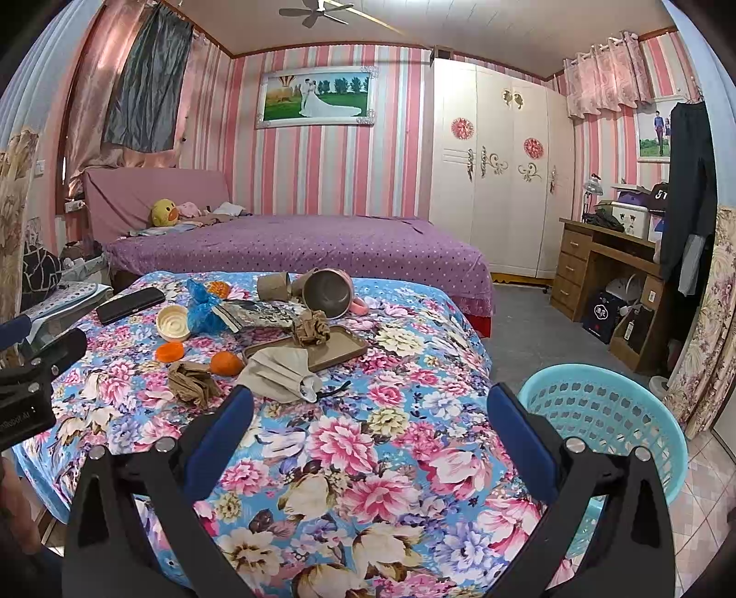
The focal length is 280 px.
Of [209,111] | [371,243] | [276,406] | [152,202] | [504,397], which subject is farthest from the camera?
[209,111]

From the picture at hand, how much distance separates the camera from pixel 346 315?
1.500 ft

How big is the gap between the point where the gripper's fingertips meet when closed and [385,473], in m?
0.115

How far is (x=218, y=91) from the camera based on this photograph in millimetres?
2233

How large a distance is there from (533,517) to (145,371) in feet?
1.384

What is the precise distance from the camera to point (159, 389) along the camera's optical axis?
0.793 feet

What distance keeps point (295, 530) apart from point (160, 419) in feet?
0.545

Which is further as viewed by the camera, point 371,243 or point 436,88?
point 436,88

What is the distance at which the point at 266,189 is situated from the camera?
286.8 centimetres

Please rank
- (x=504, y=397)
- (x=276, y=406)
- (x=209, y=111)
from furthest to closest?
(x=209, y=111) → (x=276, y=406) → (x=504, y=397)

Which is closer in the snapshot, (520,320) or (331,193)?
(520,320)

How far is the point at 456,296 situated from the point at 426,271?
6.65 inches

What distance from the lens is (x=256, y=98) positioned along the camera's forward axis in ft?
8.054

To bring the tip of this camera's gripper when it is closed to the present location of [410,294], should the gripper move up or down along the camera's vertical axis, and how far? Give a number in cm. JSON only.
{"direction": "up", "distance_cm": 5.2}

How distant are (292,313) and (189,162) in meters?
2.781

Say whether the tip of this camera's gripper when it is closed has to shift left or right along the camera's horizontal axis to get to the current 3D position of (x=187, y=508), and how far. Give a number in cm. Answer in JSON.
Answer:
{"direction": "left", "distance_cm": 4.1}

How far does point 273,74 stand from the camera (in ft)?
7.691

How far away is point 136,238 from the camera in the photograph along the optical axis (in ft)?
4.171

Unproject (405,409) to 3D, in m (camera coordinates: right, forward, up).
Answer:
(0.034, 0.252, -0.100)

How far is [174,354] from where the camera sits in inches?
11.58

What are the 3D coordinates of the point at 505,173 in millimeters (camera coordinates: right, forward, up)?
(1262, 2214, 1189)

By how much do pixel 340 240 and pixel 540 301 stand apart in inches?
73.13

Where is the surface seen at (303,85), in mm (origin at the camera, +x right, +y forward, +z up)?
(-730, 2418, 2415)

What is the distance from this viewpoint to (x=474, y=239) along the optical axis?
244.2cm

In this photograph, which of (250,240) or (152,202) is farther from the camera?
(152,202)

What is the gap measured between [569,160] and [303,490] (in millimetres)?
3292

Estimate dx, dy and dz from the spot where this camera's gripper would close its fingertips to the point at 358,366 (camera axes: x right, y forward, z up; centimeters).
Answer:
(-1.3, 20.4, -4.0)
